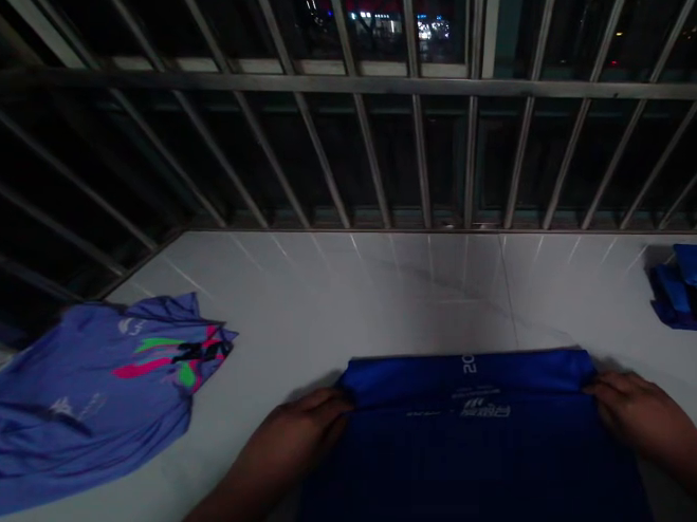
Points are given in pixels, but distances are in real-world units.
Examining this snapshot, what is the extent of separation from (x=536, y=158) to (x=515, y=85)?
323 millimetres

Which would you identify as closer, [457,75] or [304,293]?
[457,75]

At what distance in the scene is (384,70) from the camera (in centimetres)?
57.0

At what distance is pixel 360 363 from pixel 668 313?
56.6 cm

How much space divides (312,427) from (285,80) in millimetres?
664

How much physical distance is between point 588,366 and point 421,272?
1.983ft

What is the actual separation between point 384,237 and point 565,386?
0.624 metres

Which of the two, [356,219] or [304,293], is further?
[304,293]

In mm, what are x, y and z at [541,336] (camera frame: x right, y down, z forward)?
(340, 188, 534)

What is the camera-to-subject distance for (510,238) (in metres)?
0.796

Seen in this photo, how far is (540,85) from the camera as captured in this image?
0.444 m

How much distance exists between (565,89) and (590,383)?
627 mm

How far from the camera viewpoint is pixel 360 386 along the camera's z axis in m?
0.543

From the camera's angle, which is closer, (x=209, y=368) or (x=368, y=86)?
(x=368, y=86)

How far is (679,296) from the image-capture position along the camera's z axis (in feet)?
1.463

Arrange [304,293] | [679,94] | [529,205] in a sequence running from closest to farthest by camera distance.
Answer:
[679,94], [529,205], [304,293]

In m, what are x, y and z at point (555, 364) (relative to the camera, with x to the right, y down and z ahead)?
(0.316, 0.221, 0.458)

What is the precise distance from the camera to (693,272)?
0.418 meters

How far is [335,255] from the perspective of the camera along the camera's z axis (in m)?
1.000

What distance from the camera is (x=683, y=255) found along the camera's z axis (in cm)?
45.3

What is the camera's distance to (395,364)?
0.567 meters

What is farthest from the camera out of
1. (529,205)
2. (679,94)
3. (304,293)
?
(304,293)

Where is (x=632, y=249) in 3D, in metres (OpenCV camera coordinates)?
(0.743, -0.030, 0.691)
